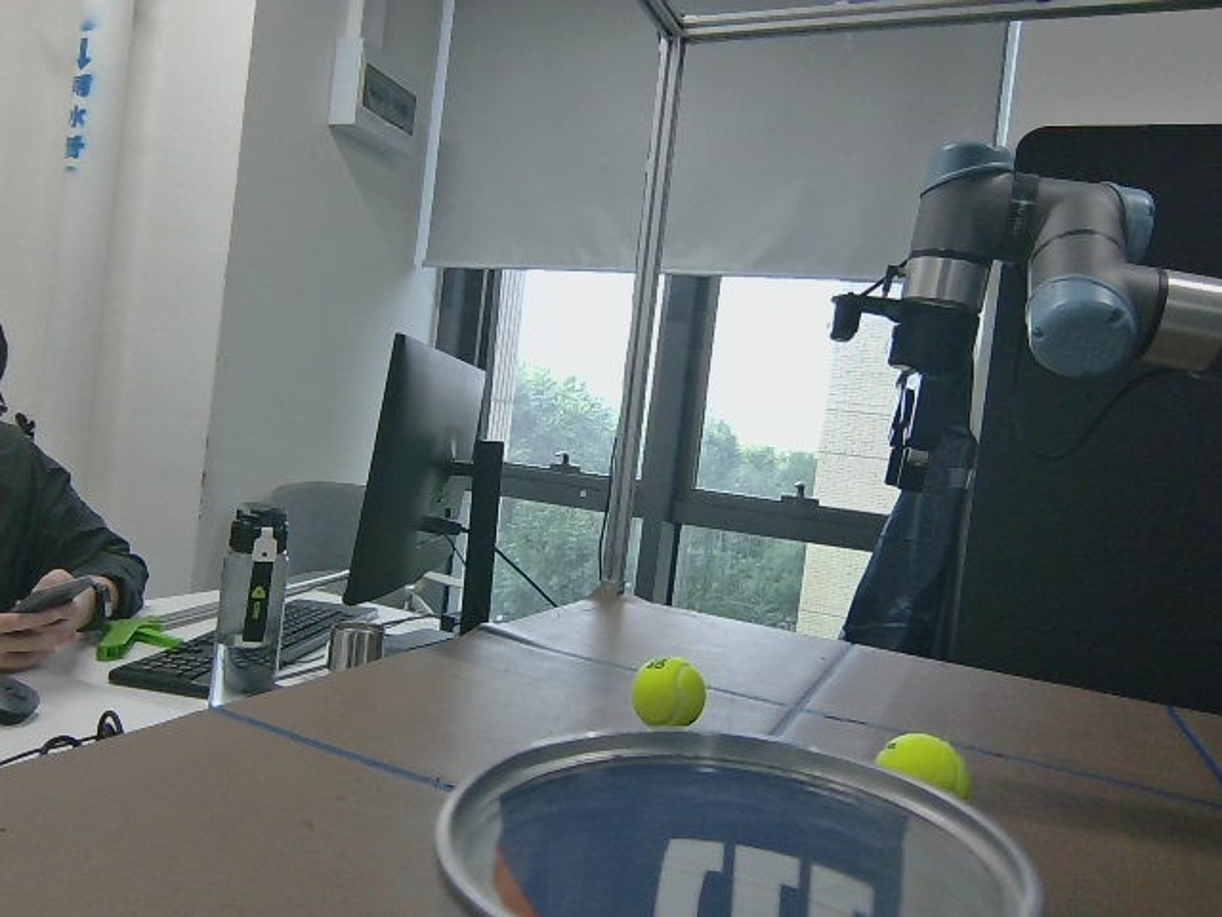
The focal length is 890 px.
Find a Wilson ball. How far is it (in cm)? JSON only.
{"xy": [669, 686], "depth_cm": 77.7}
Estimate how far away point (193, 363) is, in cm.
224.6
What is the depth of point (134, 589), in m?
1.275
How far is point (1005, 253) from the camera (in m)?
0.803
